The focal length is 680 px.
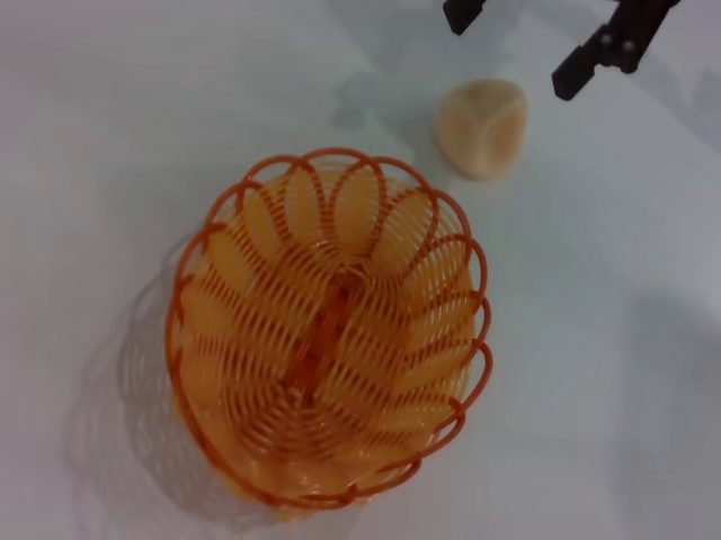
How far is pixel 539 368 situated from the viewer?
0.369 metres

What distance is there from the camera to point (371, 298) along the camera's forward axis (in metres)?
0.333

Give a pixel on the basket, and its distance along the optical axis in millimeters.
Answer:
[327, 338], 314 millimeters

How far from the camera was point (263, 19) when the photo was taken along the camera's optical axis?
0.447 metres

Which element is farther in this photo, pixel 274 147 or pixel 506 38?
pixel 506 38

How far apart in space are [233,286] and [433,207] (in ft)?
0.367

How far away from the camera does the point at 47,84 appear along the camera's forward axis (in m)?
0.359

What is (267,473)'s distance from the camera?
0.266 meters

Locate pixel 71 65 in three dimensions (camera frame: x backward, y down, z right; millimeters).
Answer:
(-371, -111, -151)

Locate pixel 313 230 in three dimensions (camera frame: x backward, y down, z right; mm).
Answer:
(-335, -21, -19)

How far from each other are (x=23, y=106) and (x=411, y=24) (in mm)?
275

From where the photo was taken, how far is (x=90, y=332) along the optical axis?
0.970 feet

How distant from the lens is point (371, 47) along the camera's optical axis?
46.9cm

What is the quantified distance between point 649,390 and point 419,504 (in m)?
0.164

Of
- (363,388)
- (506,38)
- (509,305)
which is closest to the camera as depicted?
(363,388)

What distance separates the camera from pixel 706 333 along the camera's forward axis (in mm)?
430

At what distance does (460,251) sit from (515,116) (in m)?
0.114

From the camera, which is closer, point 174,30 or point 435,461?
point 435,461
